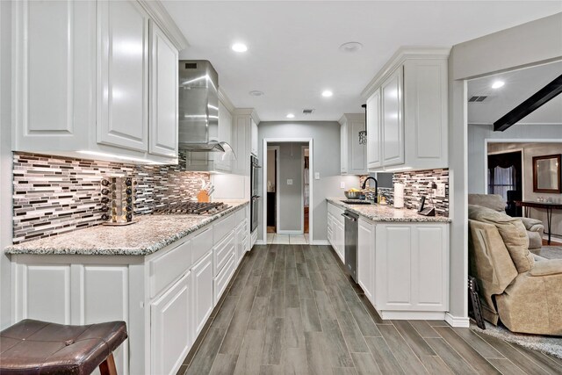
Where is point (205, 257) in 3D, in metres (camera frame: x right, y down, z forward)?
(-0.60, 0.55, 2.12)

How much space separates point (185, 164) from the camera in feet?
10.9

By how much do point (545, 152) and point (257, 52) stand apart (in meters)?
6.76

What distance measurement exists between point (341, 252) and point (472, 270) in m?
1.83

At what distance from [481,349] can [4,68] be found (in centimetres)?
339

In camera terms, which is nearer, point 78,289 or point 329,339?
point 78,289

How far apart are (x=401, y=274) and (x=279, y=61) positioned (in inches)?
92.8

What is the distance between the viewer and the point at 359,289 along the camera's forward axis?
312cm

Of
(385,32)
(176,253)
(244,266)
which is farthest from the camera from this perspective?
(244,266)

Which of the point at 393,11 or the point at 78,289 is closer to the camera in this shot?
the point at 78,289

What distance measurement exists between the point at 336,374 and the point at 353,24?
250 centimetres

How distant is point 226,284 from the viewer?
2.96 meters

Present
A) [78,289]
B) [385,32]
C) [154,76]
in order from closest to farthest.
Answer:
[78,289]
[154,76]
[385,32]

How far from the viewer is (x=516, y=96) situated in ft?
12.1

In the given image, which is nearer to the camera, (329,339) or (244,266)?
(329,339)

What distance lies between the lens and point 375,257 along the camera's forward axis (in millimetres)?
2490

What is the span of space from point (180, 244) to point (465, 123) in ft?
8.24

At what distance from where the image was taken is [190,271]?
1.80 metres

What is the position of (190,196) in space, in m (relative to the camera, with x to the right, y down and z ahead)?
(-1.18, 0.12, 3.55)

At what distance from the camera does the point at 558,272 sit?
83.0 inches

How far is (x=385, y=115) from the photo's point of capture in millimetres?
2922

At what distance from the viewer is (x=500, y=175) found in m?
6.87

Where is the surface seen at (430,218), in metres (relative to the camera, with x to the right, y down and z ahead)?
(1.33, 0.27, 2.39)
